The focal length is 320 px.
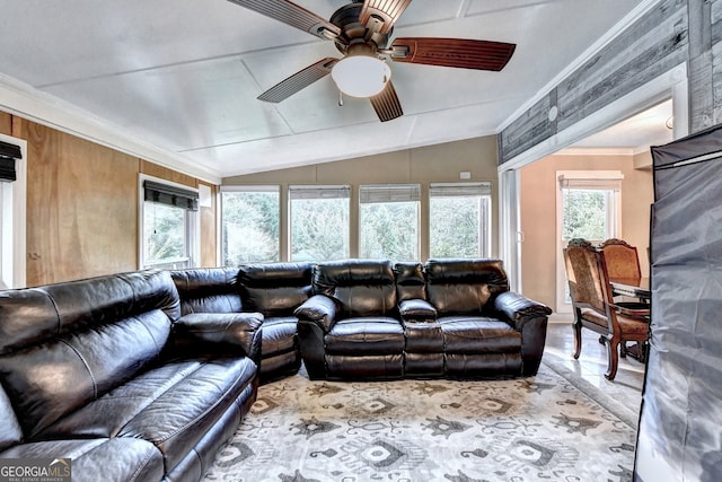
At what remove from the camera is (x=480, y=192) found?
4.60 meters

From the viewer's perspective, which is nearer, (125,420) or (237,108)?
(125,420)

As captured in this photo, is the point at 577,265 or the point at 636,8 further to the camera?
the point at 577,265

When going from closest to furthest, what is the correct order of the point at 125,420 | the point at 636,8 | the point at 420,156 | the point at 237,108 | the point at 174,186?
the point at 125,420
the point at 636,8
the point at 237,108
the point at 174,186
the point at 420,156

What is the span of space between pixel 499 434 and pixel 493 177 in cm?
350

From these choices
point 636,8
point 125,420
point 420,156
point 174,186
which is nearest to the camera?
point 125,420

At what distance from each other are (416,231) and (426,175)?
83 cm

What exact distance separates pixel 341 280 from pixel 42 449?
2453 millimetres

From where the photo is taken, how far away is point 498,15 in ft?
6.72

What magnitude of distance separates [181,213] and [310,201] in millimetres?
1694

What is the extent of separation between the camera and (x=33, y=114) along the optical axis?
2.15 metres

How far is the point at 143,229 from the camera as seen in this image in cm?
321

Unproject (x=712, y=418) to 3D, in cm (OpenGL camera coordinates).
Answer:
(123, -62, -112)

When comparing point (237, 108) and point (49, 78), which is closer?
point (49, 78)

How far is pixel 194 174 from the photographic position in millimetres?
4074

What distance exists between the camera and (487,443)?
1895 millimetres

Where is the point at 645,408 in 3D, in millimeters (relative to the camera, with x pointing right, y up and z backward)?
(1267, -743, -1427)

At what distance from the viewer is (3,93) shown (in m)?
1.96

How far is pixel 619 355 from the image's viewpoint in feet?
11.0

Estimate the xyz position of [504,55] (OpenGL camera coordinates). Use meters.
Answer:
(0.75, 0.97, -1.68)

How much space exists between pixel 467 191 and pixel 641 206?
2472 mm

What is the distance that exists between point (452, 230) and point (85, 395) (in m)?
4.21

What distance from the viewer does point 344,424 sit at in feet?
6.86
